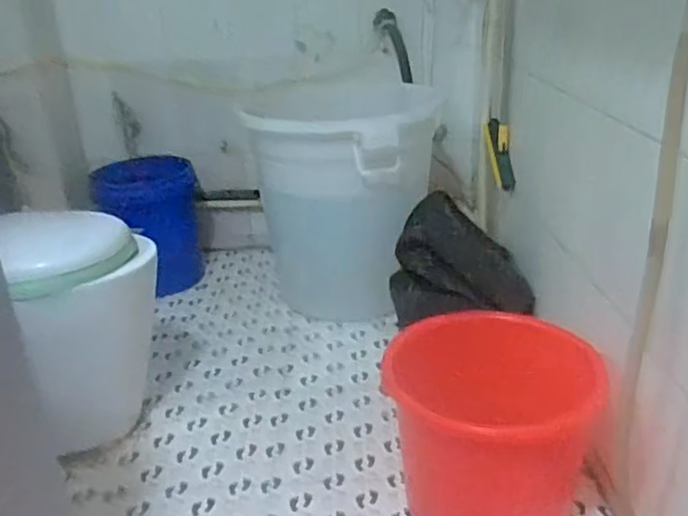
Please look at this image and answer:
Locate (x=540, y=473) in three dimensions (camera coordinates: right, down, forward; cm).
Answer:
(31.4, 34.3, 106.1)

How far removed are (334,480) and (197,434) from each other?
32.1 cm

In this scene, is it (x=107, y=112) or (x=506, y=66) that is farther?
(x=107, y=112)

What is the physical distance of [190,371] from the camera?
1.57 m

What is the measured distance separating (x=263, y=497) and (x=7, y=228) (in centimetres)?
70.9

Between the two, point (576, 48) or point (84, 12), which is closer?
point (576, 48)

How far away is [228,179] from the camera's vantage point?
2.13 meters

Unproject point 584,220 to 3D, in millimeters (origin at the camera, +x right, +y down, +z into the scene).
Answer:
(470, -73, 1302)

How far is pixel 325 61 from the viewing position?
1.99 metres

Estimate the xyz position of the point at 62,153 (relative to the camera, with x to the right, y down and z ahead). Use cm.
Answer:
(-80.5, -30.0, 190.5)

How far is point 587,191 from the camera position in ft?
4.25

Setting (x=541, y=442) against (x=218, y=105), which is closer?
(x=541, y=442)

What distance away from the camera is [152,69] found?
2.01 meters

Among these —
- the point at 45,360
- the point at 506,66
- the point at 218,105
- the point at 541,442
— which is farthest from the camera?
the point at 218,105

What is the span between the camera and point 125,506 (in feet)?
3.90

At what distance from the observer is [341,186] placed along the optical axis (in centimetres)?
180.7

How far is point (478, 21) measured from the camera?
197.8 cm

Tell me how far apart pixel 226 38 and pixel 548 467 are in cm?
155.8

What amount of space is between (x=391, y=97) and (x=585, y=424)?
1.13m

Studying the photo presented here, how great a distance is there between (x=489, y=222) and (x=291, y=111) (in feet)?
2.10

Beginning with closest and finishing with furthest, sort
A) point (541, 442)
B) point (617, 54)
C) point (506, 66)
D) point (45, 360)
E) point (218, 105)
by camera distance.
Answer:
1. point (541, 442)
2. point (45, 360)
3. point (617, 54)
4. point (506, 66)
5. point (218, 105)

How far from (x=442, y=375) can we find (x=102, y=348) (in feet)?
2.16

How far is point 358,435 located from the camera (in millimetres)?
1343
